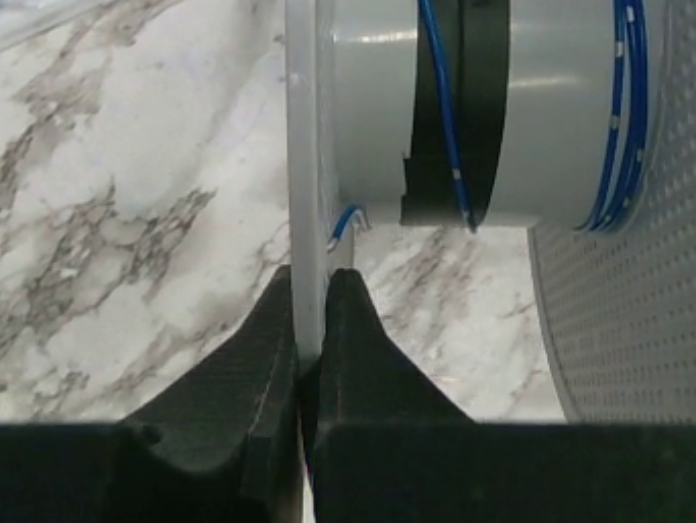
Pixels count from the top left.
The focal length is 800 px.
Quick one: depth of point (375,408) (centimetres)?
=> 8.5 cm
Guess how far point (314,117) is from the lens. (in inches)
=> 3.8 in
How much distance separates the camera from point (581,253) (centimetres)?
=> 18.8 cm
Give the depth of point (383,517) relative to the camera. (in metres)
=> 0.032 m
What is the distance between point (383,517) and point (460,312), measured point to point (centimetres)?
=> 47.1 cm
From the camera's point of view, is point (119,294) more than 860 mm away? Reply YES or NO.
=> NO
